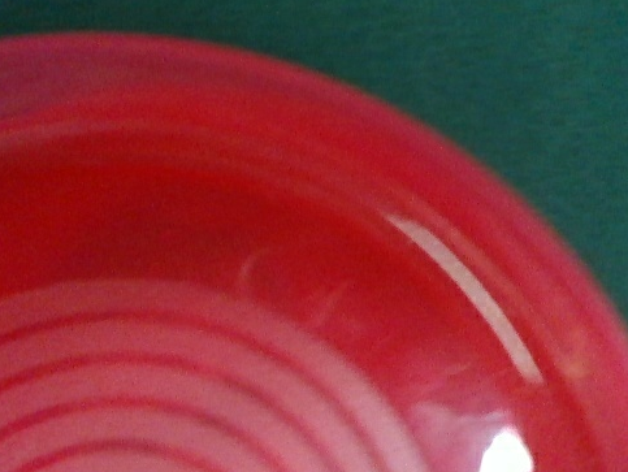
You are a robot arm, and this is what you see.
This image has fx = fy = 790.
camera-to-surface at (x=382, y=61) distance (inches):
8.8
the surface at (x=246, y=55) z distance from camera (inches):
8.9
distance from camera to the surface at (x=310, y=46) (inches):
8.8
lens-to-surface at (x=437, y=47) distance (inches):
8.8
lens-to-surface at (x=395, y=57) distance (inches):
8.8
